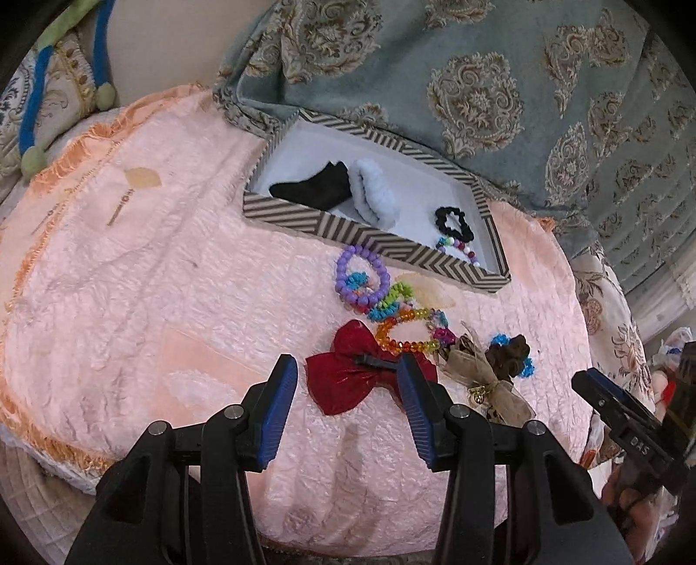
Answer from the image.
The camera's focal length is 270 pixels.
(1) which one is more distant the white scrunchie near 373,191 or the red bow clip near 361,373
Solution: white scrunchie
(2) Kindly provide the distance between the chevron-striped box near 366,231 and the pink quilted cover near 174,304. Use centimetres. Leave out the unit.
Solution: 18.5
(3) From the camera, how far is the pink quilted cover near 174,304, in centimetres? Leave out the unit.
Solution: 17.6
(4) how far away is the chevron-striped box near 366,231 from the camera in this shot
Use centimetres. Leave out the unit.
Solution: 25.7
(5) Give the depth of point 545,178 relative to the camera. Use centimetres. Leave out the unit.
Solution: 44.7
(6) Camera-to-point 517,242 range, in centimetres? Leave out the unit.
Solution: 43.4
(7) depth from camera for point 401,74
Use centimetres. Leave out the unit.
Solution: 34.5
